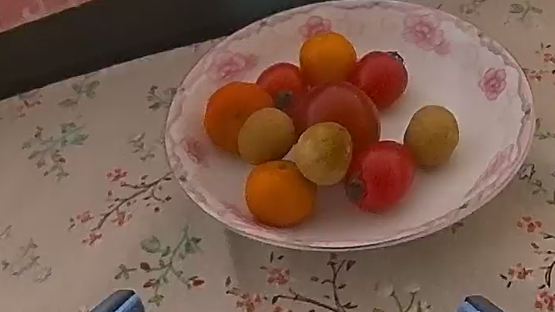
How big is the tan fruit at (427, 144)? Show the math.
Physical size: about 3.0 cm
Endpoints: (418, 164), (445, 108)
Size in pixels = sqrt((445 - 418)^2 + (164 - 108)^2) = 62 px
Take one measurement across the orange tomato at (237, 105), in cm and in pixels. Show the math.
Physical size: about 3.5 cm
Endpoints: (211, 140), (254, 84)
Size in pixels = sqrt((254 - 211)^2 + (140 - 84)^2) = 71 px
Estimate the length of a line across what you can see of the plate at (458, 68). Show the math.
Physical size: about 17.8 cm
Endpoints: (165, 145), (532, 105)
Size in pixels = sqrt((532 - 165)^2 + (145 - 105)^2) = 369 px
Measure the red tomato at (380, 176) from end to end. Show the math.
Physical size: about 3.4 cm
Endpoints: (366, 211), (395, 141)
Size in pixels = sqrt((395 - 366)^2 + (211 - 141)^2) = 76 px
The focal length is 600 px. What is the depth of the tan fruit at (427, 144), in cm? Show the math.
Distance = focal length * physical size / size in pixels = 600 * 3.0 / 62 = 29.0 cm
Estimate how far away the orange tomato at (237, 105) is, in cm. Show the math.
Distance = focal length * physical size / size in pixels = 600 * 3.5 / 71 = 29.6 cm
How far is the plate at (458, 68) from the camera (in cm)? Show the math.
Distance = focal length * physical size / size in pixels = 600 * 17.8 / 369 = 28.9 cm
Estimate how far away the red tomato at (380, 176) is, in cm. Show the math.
Distance = focal length * physical size / size in pixels = 600 * 3.4 / 76 = 26.8 cm
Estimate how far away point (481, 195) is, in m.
0.238
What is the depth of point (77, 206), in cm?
30.8
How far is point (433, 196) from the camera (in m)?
0.271
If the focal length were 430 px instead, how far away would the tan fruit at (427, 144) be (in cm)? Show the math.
Distance = focal length * physical size / size in pixels = 430 * 3.0 / 62 = 20.8 cm
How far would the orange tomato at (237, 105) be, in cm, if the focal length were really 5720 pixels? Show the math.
Distance = focal length * physical size / size in pixels = 5720 * 3.5 / 71 = 282.0 cm
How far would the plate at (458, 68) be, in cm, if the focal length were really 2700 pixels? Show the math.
Distance = focal length * physical size / size in pixels = 2700 * 17.8 / 369 = 130.2 cm
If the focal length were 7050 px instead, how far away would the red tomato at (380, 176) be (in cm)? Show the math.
Distance = focal length * physical size / size in pixels = 7050 * 3.4 / 76 = 315.4 cm
